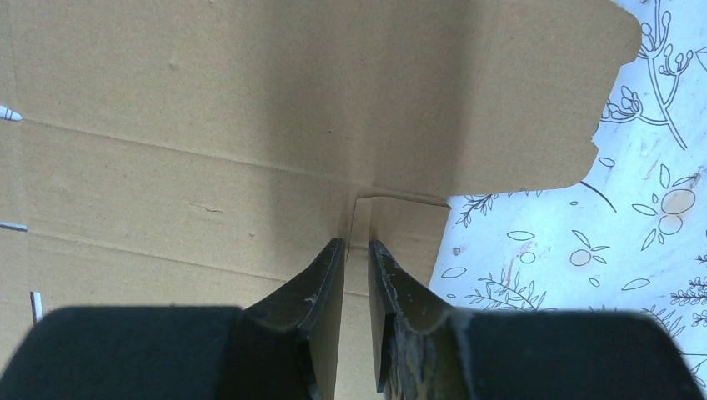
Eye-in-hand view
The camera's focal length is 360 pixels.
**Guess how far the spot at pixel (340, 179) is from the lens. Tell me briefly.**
About 5.6 in.

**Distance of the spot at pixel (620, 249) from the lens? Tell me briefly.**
It's 5.9 in away.

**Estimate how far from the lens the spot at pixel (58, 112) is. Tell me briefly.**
Estimated at 5.4 in.

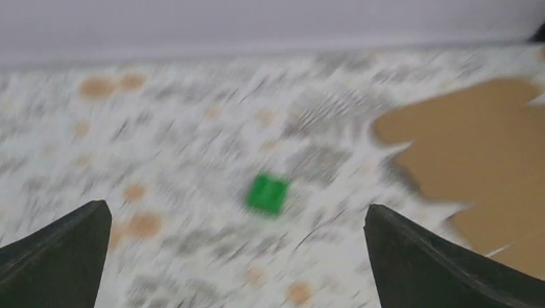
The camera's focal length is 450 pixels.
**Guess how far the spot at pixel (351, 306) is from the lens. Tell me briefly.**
About 13.9 in.

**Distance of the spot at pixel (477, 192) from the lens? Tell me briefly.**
It's 17.9 in away.

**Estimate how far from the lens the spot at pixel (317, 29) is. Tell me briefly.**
Estimated at 23.7 in.

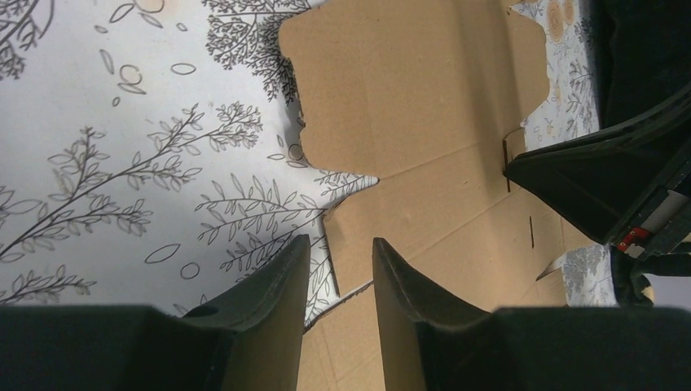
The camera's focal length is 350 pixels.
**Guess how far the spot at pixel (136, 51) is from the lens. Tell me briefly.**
About 4.3 in.

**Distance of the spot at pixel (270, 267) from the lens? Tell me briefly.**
It's 4.2 in away.

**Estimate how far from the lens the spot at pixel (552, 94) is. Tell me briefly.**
Estimated at 13.0 in.

